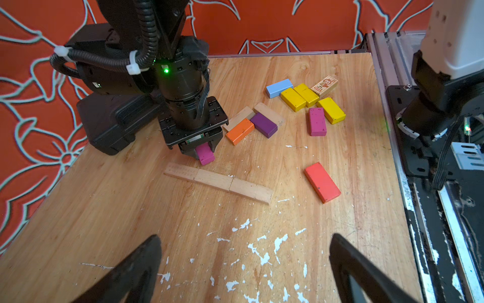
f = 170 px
Query: Find the gripper displacement, left-right and up-down in the camera view, that aligns it with the light blue block at [278, 87]. Give it in cm. Roughly is fine. Say it as you would aloud.
Result: right by eight centimetres; up by two centimetres
Query: The purple block at [266, 126]: how far in front of the fingers, along the direction the hand points (cm)? Roughly is fine. Say it as you would aloud.
Result: twenty-eight centimetres
Query: Current distance from fingertips to the red block at [326, 190] (cm)? Roughly is fine. Say it as you would aloud.
Result: twenty-three centimetres
Query: In this wrist-cam shot, is the purple block at [266, 126] right of the fingers? Return a boolean.
Result: true
